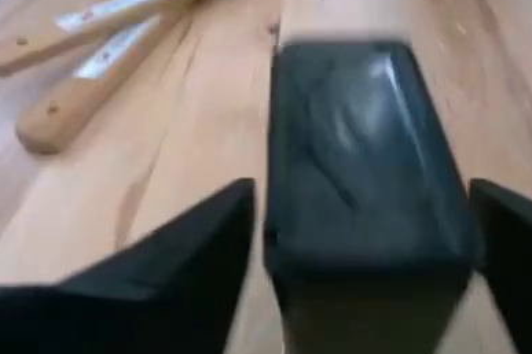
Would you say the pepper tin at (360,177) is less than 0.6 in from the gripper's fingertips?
no
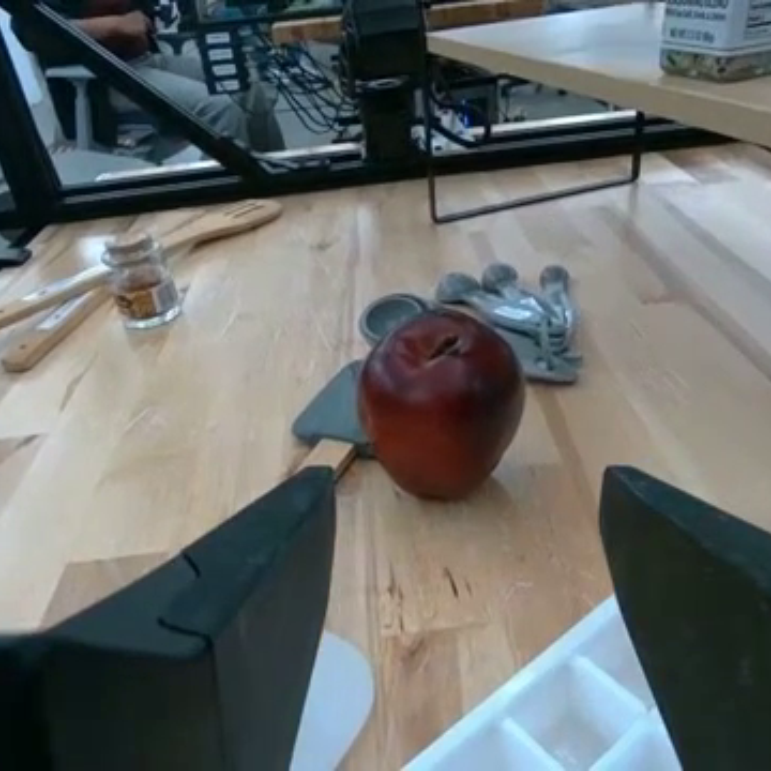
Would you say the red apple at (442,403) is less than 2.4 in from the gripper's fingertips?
no
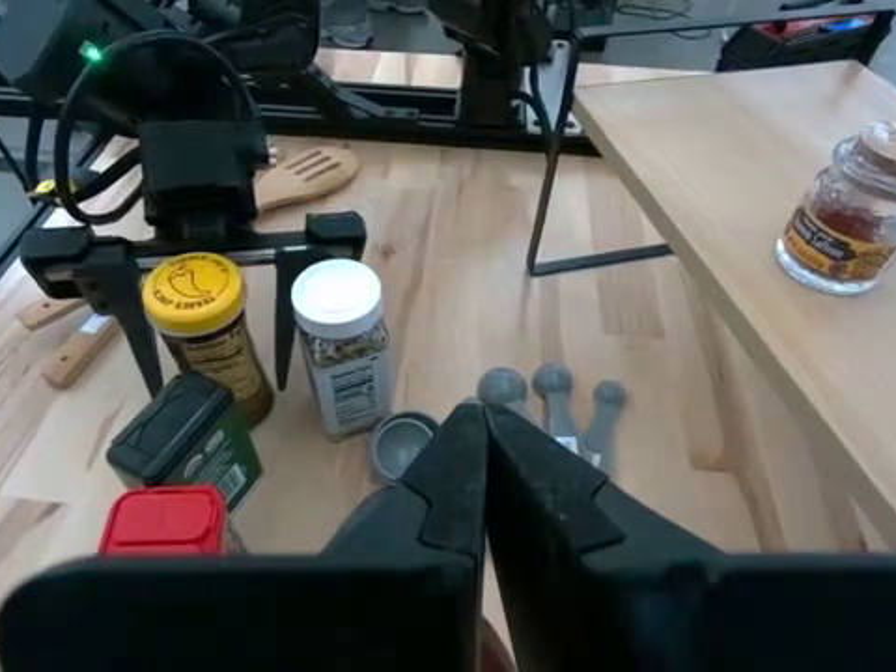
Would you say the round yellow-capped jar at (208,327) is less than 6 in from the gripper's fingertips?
no
